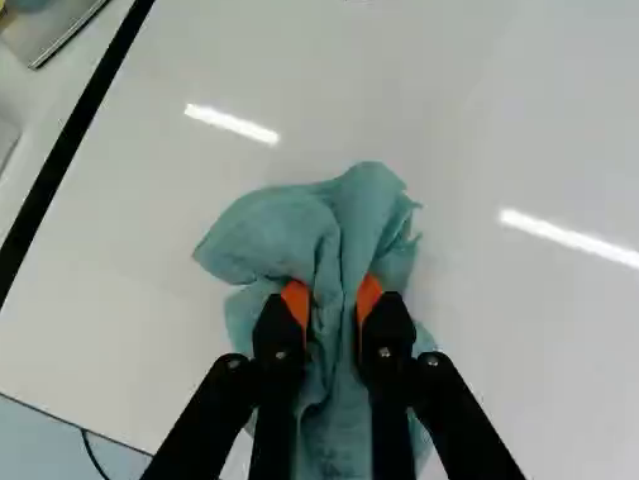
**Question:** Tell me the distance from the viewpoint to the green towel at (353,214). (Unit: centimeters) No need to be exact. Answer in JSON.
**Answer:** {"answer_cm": 16}

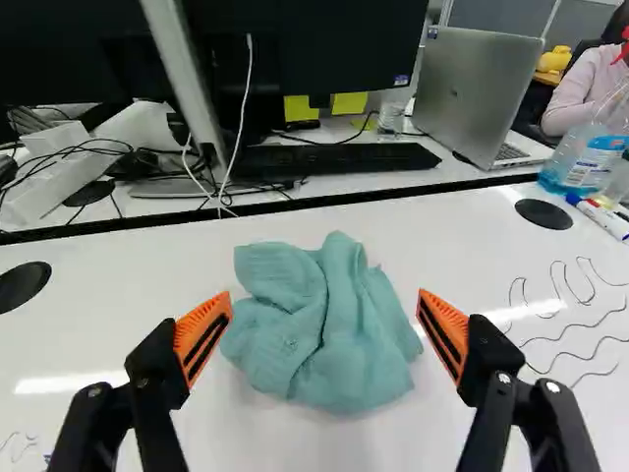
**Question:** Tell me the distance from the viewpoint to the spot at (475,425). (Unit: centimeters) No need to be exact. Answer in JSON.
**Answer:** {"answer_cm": 9}

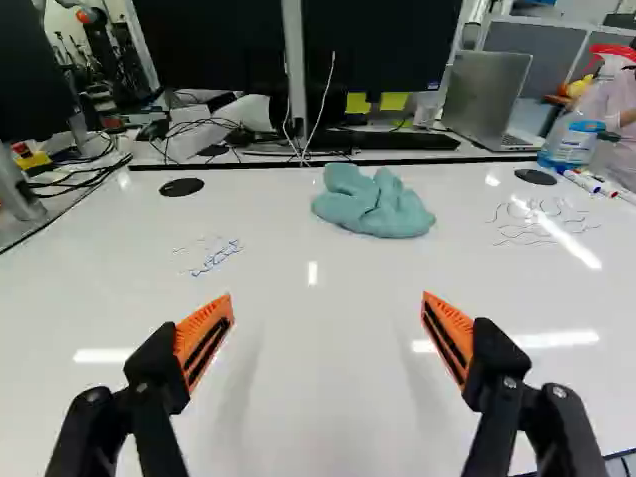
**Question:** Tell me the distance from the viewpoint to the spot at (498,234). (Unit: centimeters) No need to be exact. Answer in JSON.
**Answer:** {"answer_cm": 39}

